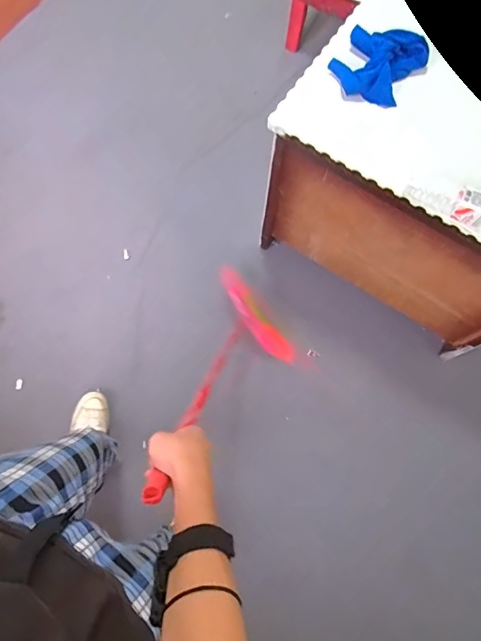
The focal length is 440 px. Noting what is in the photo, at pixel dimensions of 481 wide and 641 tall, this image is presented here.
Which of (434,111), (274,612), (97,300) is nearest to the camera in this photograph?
(434,111)

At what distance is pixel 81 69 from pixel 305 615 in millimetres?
2151

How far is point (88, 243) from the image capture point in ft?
5.270

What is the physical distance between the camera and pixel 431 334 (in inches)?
60.19

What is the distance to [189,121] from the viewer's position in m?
1.720

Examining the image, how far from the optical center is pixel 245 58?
1856 mm

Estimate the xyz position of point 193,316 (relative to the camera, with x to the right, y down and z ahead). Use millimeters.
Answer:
(-166, -13, 1543)

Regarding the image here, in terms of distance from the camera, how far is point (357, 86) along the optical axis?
3.316ft

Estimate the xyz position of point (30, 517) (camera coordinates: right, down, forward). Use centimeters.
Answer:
(-26.0, 24.3, 53.8)

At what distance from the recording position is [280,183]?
1.227 m

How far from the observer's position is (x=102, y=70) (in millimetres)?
1748

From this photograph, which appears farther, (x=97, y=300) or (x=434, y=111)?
(x=97, y=300)

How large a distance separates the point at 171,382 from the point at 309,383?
48.7 cm

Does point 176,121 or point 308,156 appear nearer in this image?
point 308,156

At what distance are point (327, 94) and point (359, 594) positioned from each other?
142.2 centimetres

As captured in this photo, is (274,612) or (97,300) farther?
(97,300)

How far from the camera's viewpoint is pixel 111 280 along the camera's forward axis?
5.161 feet

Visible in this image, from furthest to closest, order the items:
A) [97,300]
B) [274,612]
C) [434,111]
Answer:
[97,300] → [274,612] → [434,111]

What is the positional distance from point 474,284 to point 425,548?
0.862 metres

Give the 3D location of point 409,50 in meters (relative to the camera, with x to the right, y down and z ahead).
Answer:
(0.395, -0.632, 1.019)

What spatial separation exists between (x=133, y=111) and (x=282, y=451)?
4.579 ft

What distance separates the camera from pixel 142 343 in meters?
1.525

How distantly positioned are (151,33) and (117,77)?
0.252 metres
